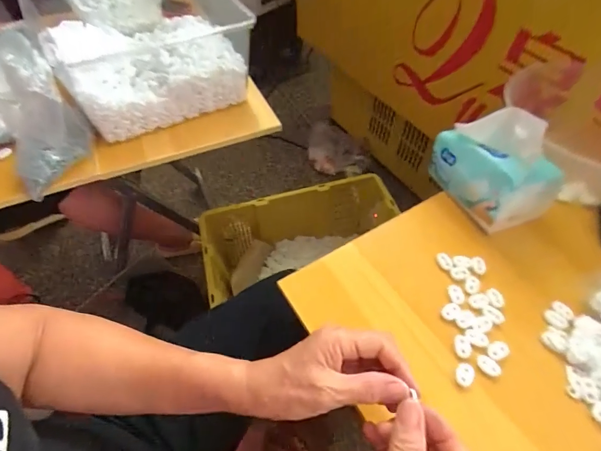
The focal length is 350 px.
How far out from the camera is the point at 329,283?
416 mm

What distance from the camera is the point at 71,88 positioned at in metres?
0.483

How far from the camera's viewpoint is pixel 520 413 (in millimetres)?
333

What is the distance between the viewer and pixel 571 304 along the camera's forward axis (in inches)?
15.34

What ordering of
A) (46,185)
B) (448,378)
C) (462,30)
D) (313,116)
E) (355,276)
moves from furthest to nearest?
(313,116), (462,30), (46,185), (355,276), (448,378)

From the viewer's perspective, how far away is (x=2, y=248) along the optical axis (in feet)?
3.404

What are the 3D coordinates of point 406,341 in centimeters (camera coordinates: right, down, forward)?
(11.4, 12.5, 37.5)

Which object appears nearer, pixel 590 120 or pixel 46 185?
pixel 46 185

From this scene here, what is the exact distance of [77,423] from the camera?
399mm

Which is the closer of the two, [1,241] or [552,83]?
[552,83]

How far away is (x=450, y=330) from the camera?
1.242 feet

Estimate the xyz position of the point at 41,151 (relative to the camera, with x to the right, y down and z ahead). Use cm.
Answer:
(-36.5, -10.4, 48.8)

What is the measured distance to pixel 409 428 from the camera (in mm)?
246

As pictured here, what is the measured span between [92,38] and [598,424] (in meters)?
0.862

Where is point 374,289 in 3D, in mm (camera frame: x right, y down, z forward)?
(87, 76, 408)

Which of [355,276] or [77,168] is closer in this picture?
[355,276]

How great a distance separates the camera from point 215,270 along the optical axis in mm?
899

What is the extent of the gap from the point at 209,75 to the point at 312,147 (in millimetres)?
740

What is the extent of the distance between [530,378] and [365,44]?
74.2cm

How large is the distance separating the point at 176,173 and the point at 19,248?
51.0cm

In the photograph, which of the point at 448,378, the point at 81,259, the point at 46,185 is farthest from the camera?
the point at 81,259

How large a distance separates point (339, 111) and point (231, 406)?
102.0 cm

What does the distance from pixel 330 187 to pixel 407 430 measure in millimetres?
693
